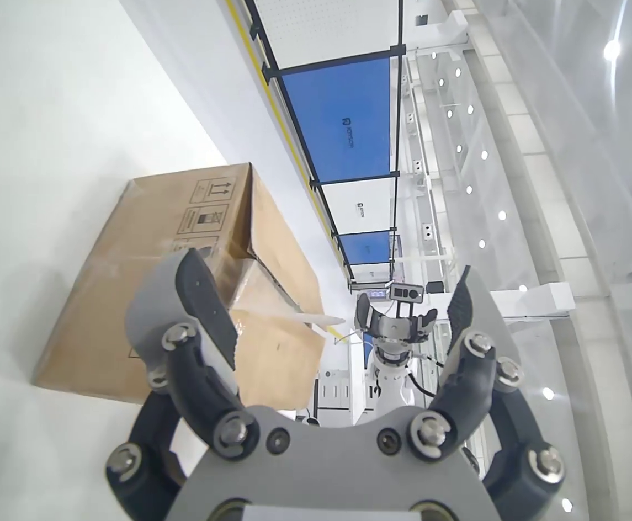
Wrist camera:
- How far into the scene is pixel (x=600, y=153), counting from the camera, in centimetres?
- 369.7 cm.
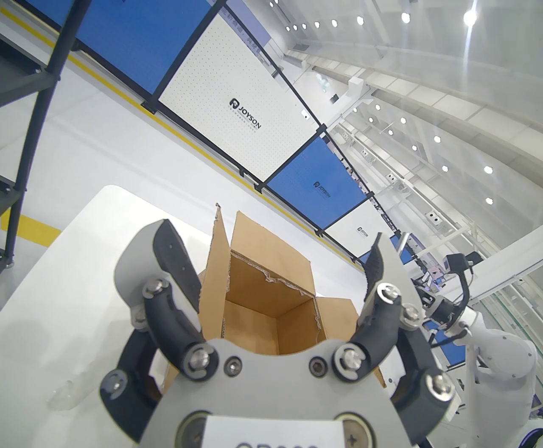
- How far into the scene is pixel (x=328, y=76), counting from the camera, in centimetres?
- 637.4 cm.
